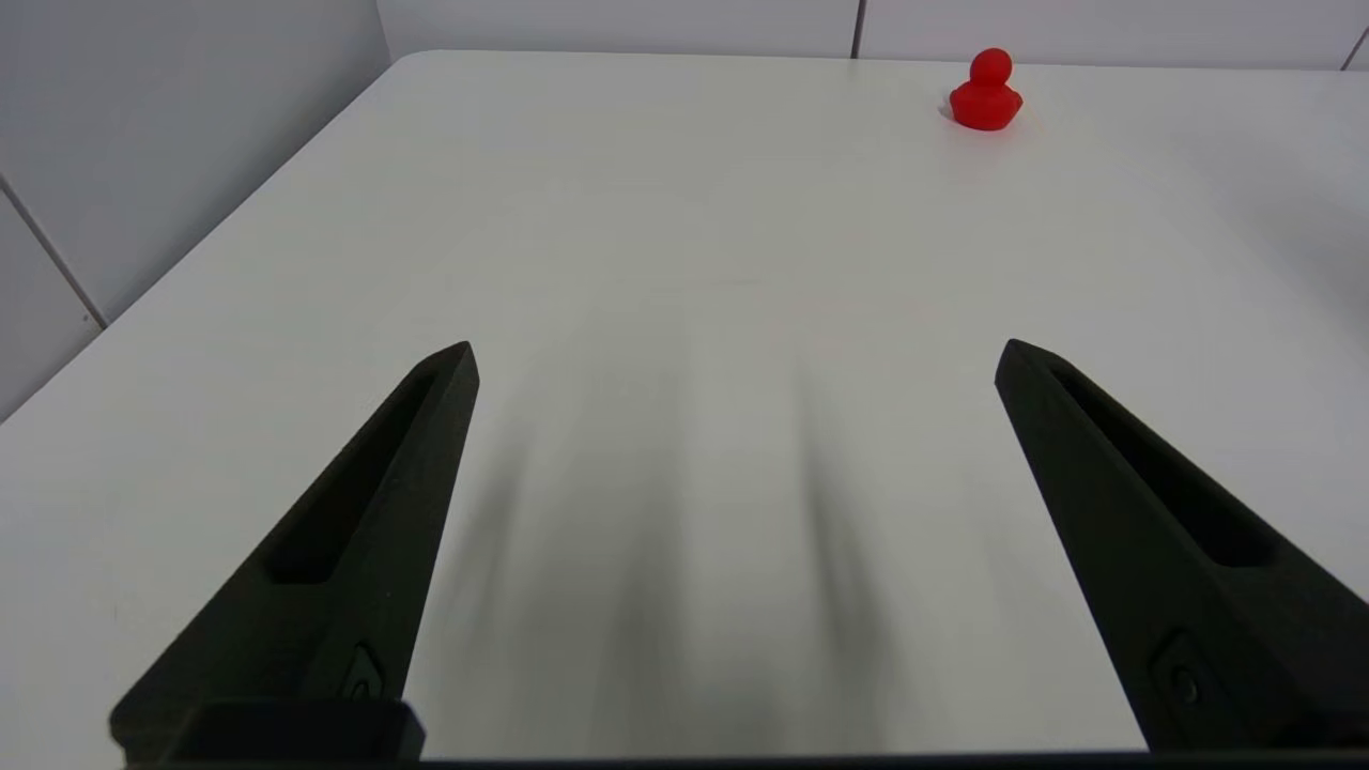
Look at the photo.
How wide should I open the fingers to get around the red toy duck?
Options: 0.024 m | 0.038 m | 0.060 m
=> 0.038 m
